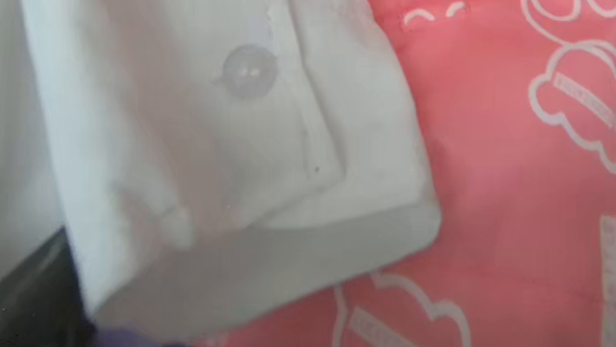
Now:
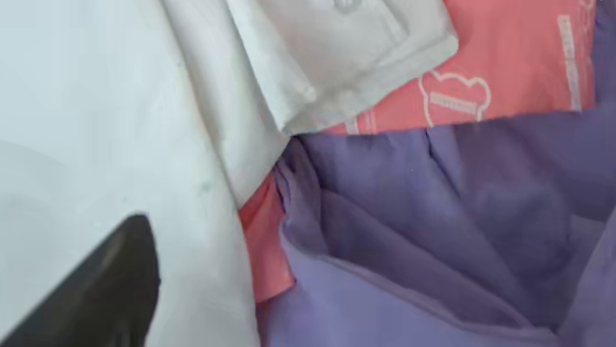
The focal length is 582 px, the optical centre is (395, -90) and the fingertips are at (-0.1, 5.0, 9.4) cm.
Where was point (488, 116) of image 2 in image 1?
out of view
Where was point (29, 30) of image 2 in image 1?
out of view
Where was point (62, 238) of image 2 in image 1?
out of view
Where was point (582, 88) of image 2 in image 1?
out of view
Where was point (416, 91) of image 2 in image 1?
[330, 298]
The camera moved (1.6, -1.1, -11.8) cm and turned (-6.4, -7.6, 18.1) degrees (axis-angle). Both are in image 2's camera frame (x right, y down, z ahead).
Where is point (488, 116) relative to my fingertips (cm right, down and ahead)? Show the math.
Same point in image 1: out of view, so can't triangulate
Estimated depth ≈ 24.3 cm
Right of the camera ≈ 3.9 cm
Down from the camera ≈ 8.0 cm
Offset = (right, down, depth) − fingertips = (3.9, 8.0, 24.3) − (-0.1, 5.0, 9.4) = (4.0, 3.0, 14.9) cm
Between the fingers? no
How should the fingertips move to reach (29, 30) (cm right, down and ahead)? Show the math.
Same point in image 1: out of view, so can't triangulate
Estimated depth ≈ 22.0 cm
Right of the camera ≈ -13.8 cm
Down from the camera ≈ 4.2 cm
Offset = (right, down, depth) − fingertips = (-13.8, 4.2, 22.0) − (-0.1, 5.0, 9.4) = (-13.7, -0.8, 12.6) cm
Between the fingers? no
